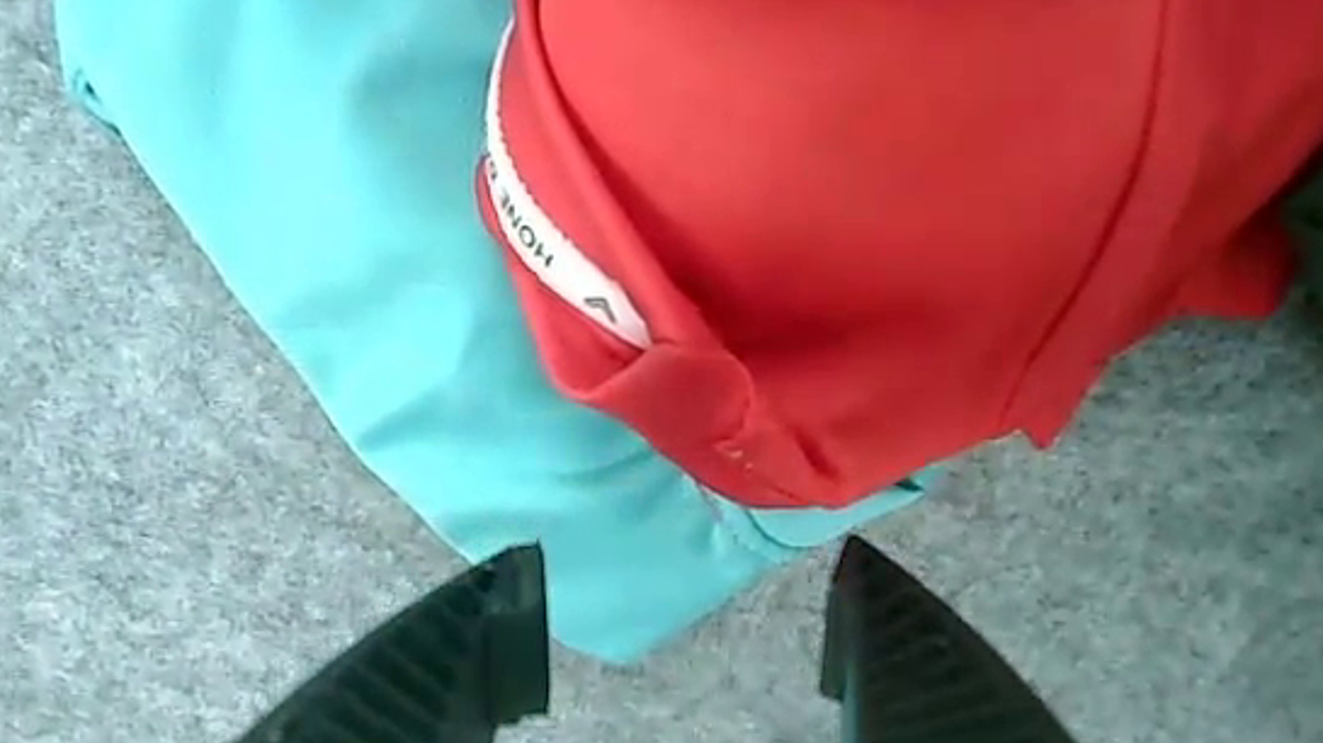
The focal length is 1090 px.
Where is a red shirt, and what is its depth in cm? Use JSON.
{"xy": [892, 108], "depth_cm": 13.4}
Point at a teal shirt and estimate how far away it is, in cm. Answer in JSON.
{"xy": [282, 54], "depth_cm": 16.6}
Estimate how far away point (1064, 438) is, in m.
0.216
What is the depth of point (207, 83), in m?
0.170
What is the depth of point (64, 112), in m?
0.213
